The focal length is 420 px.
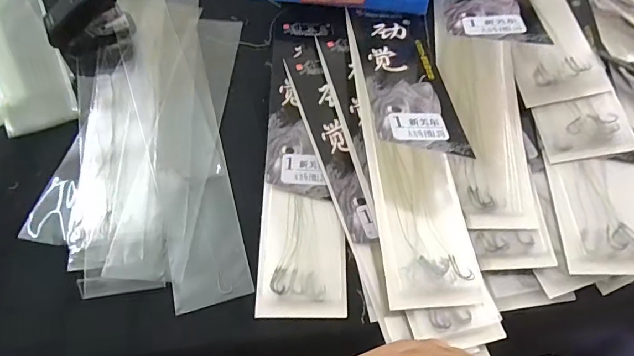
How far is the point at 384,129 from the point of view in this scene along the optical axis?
0.708ft

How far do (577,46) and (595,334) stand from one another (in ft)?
0.84

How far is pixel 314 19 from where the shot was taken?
0.30 m

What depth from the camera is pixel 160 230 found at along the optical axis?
0.758 ft

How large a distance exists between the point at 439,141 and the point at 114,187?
0.18m

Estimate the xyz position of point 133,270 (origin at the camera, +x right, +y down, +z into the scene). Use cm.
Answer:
(-9.2, 4.6, 21.3)

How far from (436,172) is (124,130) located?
19.0 cm

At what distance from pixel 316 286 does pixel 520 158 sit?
135 mm

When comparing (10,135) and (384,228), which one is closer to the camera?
(384,228)

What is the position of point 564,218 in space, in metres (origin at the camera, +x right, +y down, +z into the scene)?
(0.129, 0.021, 0.222)

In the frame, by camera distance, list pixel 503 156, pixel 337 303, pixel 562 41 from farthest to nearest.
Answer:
1. pixel 562 41
2. pixel 503 156
3. pixel 337 303

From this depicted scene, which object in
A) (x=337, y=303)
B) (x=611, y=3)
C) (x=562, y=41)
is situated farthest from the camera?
(x=611, y=3)

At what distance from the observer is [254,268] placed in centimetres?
22.4

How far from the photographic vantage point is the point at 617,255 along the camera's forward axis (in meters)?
0.21

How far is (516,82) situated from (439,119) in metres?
0.07

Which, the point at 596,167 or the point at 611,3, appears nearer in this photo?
the point at 596,167

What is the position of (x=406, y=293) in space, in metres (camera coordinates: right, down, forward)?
(0.042, 0.055, 0.202)

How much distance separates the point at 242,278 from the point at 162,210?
6.1 centimetres

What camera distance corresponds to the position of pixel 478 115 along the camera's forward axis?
256mm

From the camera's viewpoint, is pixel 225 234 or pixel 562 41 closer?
pixel 225 234

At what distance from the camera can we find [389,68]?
24.8cm

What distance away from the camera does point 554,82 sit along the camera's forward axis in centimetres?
25.2

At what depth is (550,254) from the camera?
0.22 m
